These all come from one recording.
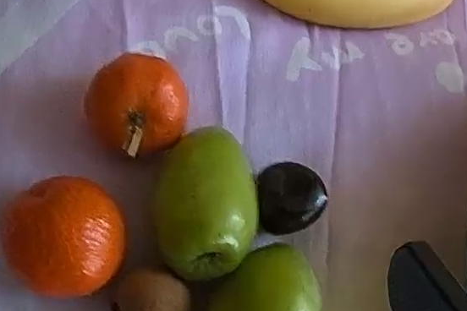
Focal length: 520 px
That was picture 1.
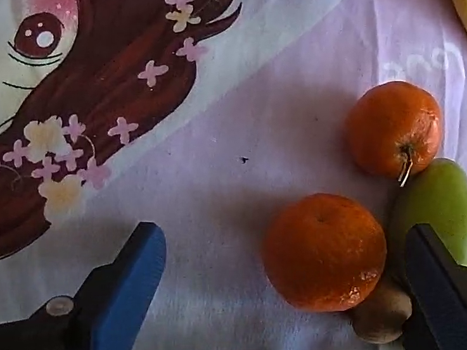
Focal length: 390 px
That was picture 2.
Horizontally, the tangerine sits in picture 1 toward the left.
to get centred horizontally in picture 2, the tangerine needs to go left.
